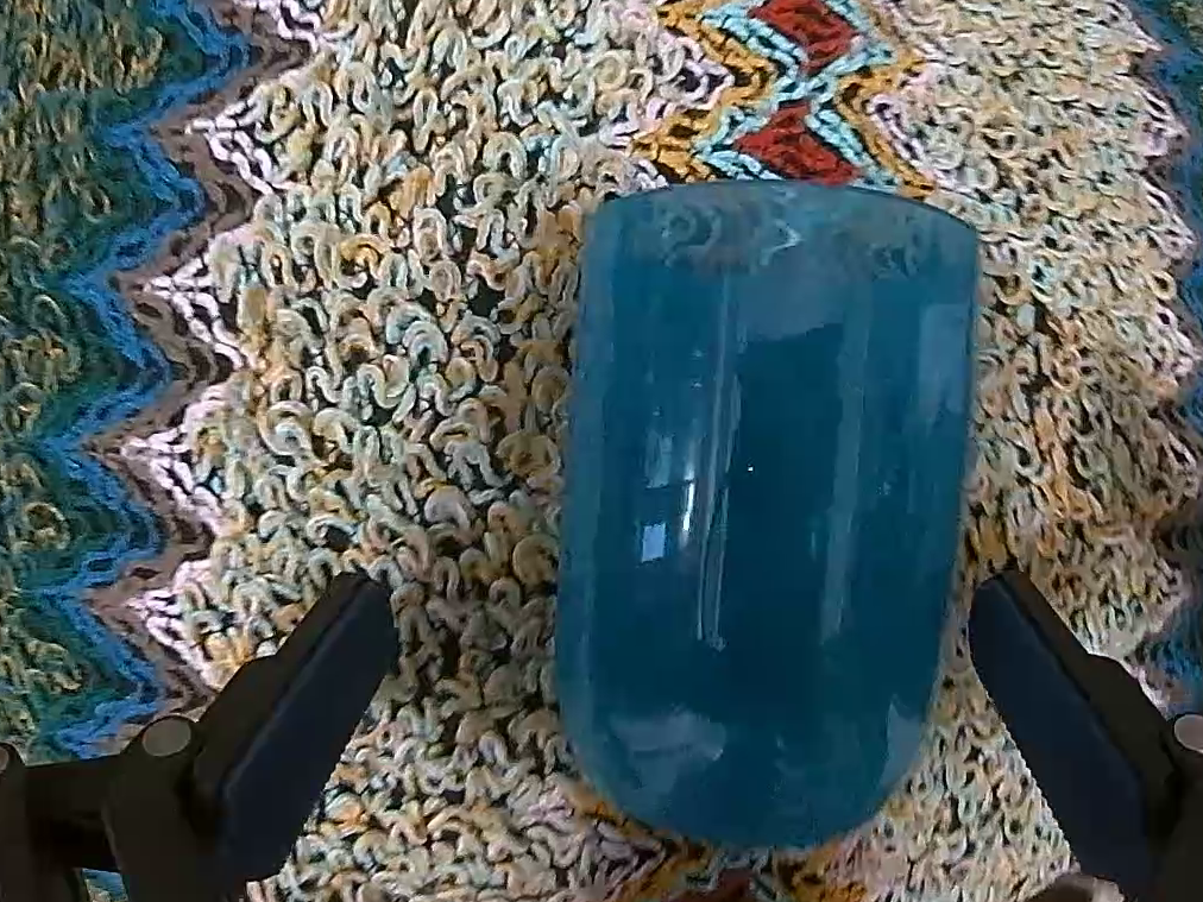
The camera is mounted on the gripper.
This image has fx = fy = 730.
The real width of the blue plastic cup is roughly 6.1 cm.
The blue plastic cup sits 9.8 cm from the camera.
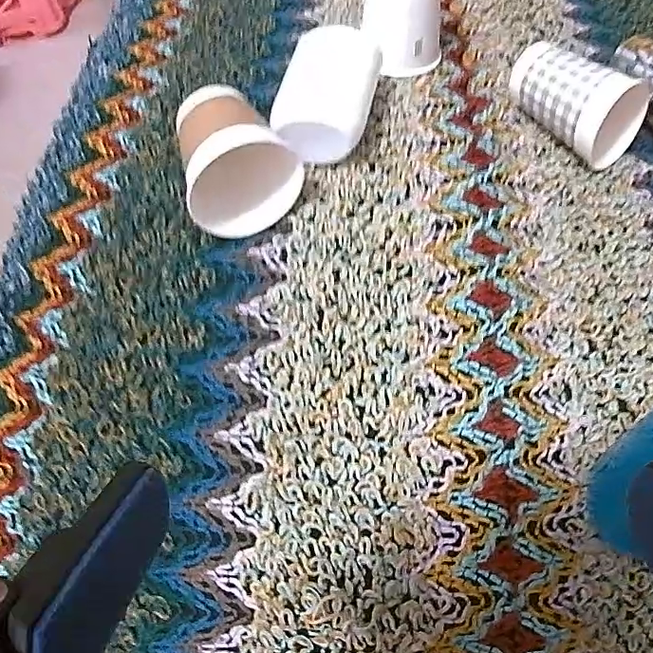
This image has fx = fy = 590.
The real width of the white cup at (246, 177) is roughly 6.3 cm.
The zigzag rug sits 30.3 cm from the camera.
